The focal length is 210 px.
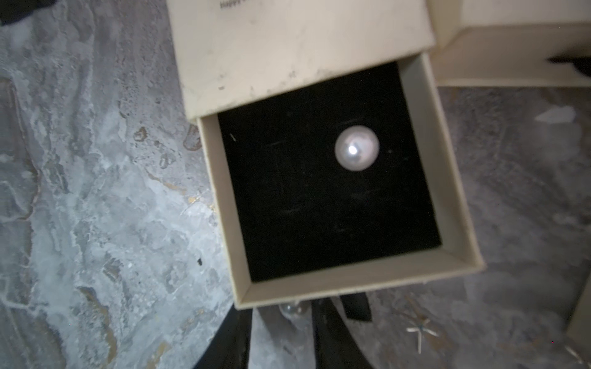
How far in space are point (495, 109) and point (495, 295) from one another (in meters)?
0.071

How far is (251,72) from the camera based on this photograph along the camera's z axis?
73 millimetres

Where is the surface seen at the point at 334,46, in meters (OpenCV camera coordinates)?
(0.017, -0.042, 0.068)

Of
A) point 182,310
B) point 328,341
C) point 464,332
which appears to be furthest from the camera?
point 182,310

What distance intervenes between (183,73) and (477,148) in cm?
12.1

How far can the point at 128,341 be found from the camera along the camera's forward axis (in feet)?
0.380

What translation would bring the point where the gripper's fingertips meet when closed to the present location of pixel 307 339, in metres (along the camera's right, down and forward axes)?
(0.011, 0.019, 0.003)

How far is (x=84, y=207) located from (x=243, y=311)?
11.5cm

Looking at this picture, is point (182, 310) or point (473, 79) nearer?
point (473, 79)

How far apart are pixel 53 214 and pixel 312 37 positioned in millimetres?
173

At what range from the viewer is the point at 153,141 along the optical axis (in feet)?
0.373

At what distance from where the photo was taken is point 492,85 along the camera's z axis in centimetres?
8.5

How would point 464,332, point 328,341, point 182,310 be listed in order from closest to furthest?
point 328,341
point 464,332
point 182,310

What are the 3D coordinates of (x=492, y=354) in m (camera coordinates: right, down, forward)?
(0.086, 0.066, 0.085)

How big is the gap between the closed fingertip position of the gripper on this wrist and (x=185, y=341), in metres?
0.062

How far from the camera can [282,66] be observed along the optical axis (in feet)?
0.234

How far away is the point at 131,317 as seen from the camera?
116 millimetres

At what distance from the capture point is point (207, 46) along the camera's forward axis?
0.075 meters

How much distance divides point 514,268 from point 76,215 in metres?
0.221

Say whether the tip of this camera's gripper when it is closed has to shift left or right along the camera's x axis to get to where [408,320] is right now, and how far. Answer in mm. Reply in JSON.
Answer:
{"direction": "right", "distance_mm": 54}

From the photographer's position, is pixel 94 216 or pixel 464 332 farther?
pixel 94 216

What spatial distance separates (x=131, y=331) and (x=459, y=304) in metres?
0.165

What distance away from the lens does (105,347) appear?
119 mm

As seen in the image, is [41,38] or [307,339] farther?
[41,38]

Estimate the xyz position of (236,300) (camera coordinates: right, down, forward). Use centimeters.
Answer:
(-1.7, 4.0, 7.5)

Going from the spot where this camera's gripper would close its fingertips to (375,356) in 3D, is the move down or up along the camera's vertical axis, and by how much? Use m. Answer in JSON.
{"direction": "down", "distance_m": 0.023}

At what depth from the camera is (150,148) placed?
0.114 meters
